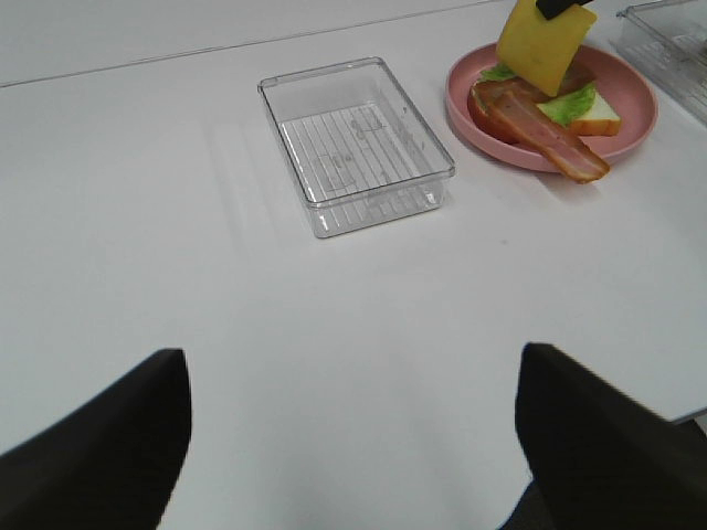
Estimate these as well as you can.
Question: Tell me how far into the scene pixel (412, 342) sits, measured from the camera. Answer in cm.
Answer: 40.8 cm

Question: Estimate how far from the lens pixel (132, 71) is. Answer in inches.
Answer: 25.7 in

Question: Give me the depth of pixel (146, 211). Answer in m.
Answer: 0.501 m

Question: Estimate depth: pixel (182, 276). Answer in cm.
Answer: 45.1 cm

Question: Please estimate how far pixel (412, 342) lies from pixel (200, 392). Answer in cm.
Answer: 15.6 cm

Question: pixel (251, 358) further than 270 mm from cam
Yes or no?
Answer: Yes

